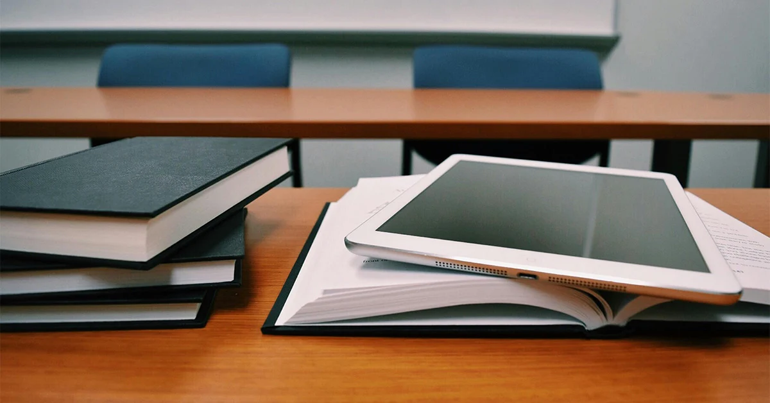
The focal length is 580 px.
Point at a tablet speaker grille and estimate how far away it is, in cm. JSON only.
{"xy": [586, 283], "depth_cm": 24.4}
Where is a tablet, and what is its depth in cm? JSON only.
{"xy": [554, 229], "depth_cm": 28.4}
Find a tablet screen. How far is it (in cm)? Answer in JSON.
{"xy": [553, 214], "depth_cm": 30.2}
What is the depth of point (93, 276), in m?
0.267
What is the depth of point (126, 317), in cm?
27.7
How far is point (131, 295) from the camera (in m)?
0.273
